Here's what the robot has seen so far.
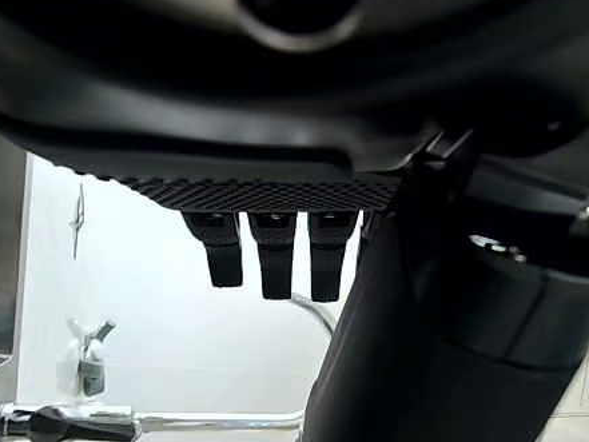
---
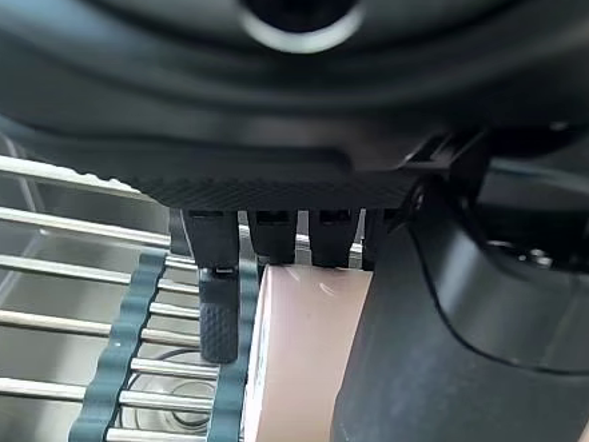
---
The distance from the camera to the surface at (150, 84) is 5.4 cm.
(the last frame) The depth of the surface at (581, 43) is 4.8 cm.
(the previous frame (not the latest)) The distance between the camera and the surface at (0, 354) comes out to 43.0 cm.
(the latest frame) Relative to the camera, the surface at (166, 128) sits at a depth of 5.9 cm.
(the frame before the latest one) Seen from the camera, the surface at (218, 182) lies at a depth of 7.7 cm.
